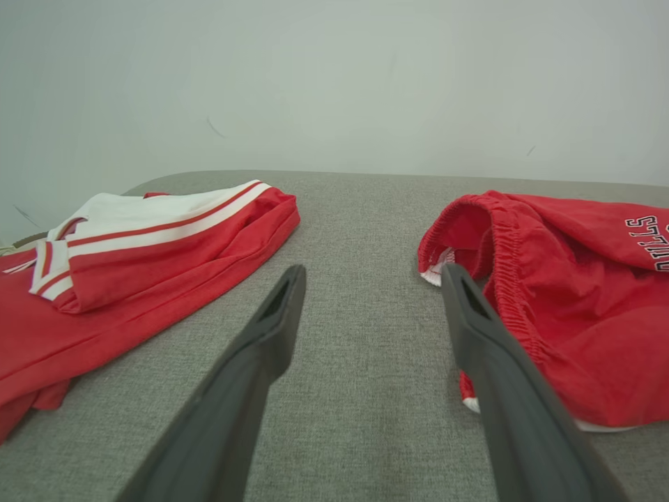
Q: what is distance between point [420, 421] and point [327, 429]
[millimetres]
A: 46mm
Q: Need depth of the garment at [619, 313] from the camera. [millimetres]
A: 196mm
Q: In this picture, how far from the camera is point [250, 400], in millimetres?
A: 72mm
Q: Looking at this photo, what's the depth of point [632, 109], in millimetres?
A: 499mm
Q: Identify whichever of point [612, 434] and point [5, 225] lies farther from the camera.
A: Point [5, 225]
Q: From this vantage point, how far off is point [420, 421], in millimetres?
A: 167mm
